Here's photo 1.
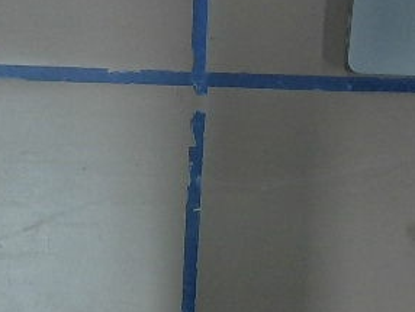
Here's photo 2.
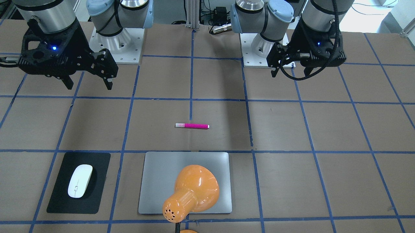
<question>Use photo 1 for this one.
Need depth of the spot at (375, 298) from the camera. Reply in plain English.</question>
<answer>About 50.5 centimeters.</answer>
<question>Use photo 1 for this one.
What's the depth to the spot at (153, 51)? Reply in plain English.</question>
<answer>Around 47.0 centimeters.</answer>
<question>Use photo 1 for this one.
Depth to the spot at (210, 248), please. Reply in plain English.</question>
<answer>The camera is 48.9 centimeters from the spot at (210, 248).</answer>
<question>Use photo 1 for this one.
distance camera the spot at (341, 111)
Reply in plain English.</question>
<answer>48.7 centimeters or so.</answer>
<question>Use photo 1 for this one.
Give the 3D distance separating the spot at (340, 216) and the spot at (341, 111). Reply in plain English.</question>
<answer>It comes to 7.5 centimeters.</answer>
